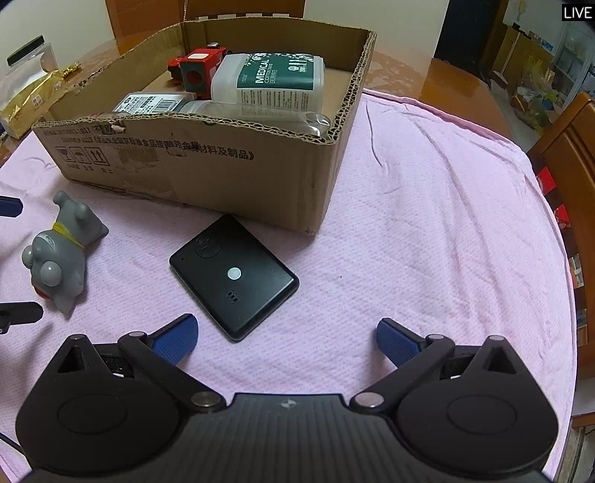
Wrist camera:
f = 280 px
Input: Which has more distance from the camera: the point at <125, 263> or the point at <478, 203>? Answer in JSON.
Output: {"result": "point at <478, 203>"}
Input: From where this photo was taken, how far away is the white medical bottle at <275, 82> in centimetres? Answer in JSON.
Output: {"result_cm": 17}
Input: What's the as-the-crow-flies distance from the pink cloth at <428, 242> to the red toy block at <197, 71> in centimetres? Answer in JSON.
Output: {"result_cm": 23}
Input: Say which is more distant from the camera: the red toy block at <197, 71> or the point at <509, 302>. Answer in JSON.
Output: {"result": "red toy block at <197, 71>"}
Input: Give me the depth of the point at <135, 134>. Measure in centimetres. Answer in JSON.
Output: {"result_cm": 13}
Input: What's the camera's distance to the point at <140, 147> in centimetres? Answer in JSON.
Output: {"result_cm": 14}
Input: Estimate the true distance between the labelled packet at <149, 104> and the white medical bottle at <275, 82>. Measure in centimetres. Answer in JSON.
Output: {"result_cm": 13}
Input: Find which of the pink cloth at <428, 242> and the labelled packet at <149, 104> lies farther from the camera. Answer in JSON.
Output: {"result": "labelled packet"}
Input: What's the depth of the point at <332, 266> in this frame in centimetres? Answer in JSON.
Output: {"result_cm": 17}
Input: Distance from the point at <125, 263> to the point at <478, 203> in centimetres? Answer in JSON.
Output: {"result_cm": 28}
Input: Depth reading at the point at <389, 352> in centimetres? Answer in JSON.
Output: {"result_cm": 12}
